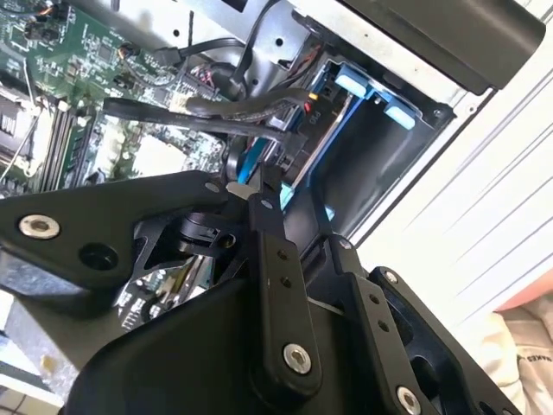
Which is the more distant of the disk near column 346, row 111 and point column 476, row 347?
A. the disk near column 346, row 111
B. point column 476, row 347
B
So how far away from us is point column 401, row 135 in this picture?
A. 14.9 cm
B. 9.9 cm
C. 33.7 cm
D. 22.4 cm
D
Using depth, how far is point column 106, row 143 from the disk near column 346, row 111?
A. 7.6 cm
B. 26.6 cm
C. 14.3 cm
B
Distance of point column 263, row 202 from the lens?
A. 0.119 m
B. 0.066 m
A
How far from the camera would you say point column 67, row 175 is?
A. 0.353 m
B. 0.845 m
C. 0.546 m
A
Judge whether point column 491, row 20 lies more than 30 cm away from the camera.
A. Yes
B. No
B
